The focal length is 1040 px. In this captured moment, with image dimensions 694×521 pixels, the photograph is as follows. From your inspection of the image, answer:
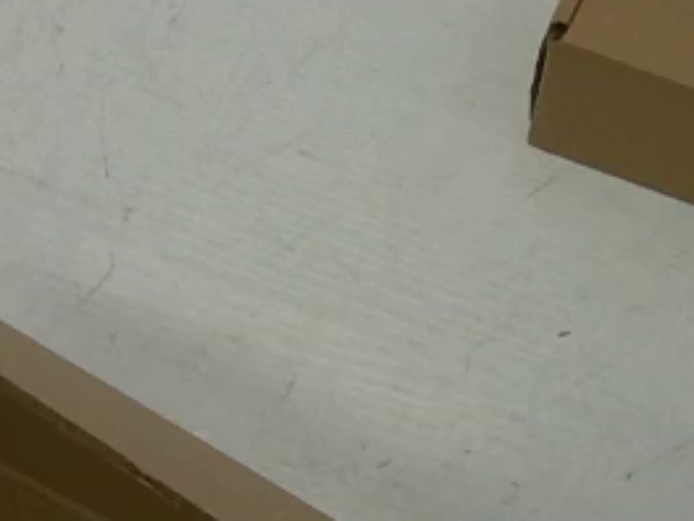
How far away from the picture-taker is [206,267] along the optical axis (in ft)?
1.08

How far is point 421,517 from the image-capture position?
0.942 ft

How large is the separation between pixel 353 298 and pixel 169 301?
55 mm

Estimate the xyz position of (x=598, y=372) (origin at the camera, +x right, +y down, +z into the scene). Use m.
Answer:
(0.076, 0.034, 0.306)

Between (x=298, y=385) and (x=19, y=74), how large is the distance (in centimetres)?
15.0

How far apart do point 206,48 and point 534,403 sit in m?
0.17

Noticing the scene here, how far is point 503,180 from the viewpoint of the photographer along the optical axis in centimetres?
34.1

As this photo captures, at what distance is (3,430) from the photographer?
0.712 feet

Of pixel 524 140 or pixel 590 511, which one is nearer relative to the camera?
pixel 590 511

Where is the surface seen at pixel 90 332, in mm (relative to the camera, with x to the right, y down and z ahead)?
(-74, 21, 319)

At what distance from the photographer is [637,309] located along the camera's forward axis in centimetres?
31.6

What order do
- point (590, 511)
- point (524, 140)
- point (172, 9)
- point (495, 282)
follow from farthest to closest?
point (172, 9) > point (524, 140) > point (495, 282) > point (590, 511)

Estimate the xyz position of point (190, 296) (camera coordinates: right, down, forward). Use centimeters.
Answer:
(-4.6, 1.1, 32.3)

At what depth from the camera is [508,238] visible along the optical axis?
33.0 centimetres

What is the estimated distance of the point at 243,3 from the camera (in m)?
0.38

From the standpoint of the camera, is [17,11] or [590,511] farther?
[17,11]

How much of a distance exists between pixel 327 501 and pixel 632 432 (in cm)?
9.0

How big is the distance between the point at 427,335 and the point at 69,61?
159mm

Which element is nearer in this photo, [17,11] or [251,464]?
[251,464]

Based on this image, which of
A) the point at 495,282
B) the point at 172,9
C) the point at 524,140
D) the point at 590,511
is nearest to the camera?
the point at 590,511

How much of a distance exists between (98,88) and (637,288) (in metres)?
0.19

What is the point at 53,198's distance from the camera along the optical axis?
34.2cm

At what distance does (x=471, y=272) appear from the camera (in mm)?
324
